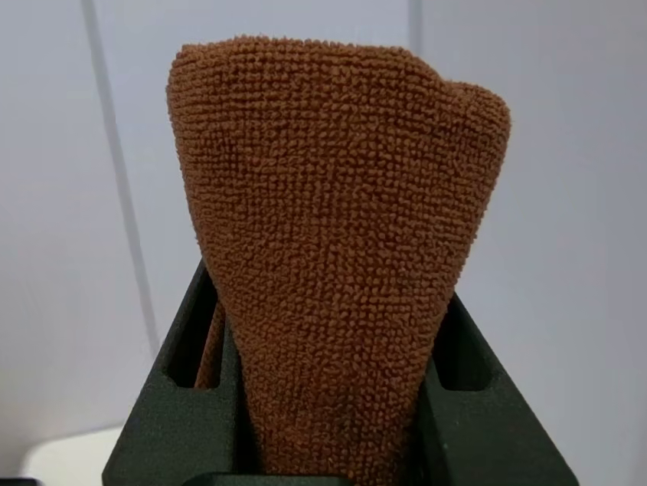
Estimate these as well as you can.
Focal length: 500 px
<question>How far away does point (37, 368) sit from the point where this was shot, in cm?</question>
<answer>66.8 cm</answer>
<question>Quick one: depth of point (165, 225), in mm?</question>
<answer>647 mm</answer>
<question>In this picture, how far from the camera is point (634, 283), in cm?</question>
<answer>57.2 cm</answer>
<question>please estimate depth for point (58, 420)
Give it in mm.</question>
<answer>707 mm</answer>
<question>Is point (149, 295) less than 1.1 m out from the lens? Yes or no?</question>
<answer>yes</answer>
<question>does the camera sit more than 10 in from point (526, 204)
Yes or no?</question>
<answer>yes</answer>
